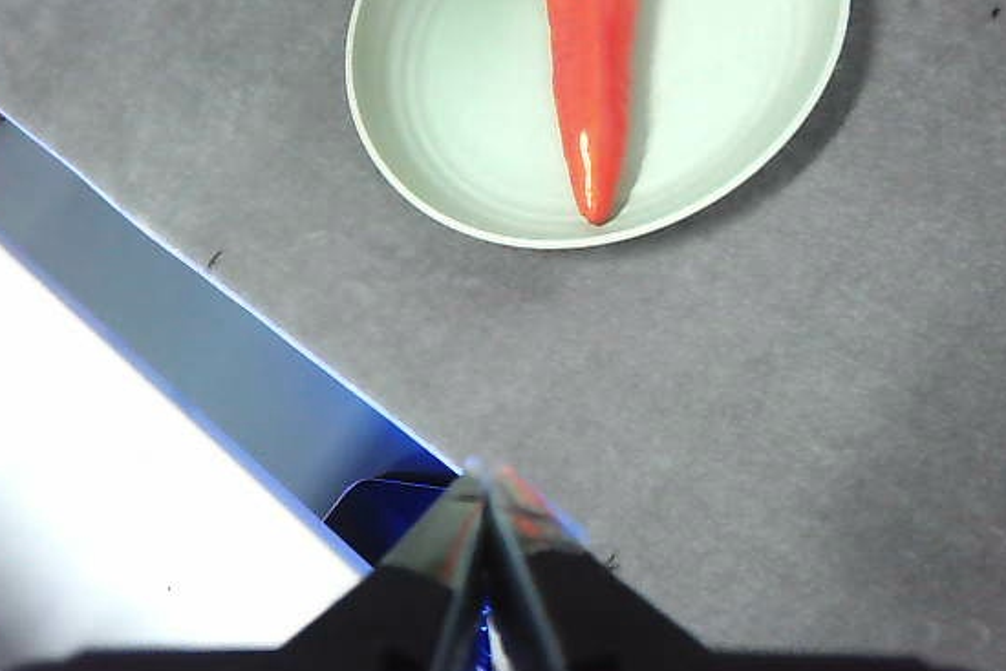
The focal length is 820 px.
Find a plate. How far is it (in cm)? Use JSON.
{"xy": [438, 95], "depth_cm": 35.7}
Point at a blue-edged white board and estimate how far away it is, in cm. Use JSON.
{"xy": [110, 443], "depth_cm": 38.8}
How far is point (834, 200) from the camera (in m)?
0.30
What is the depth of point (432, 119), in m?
0.35
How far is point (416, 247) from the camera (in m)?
0.34
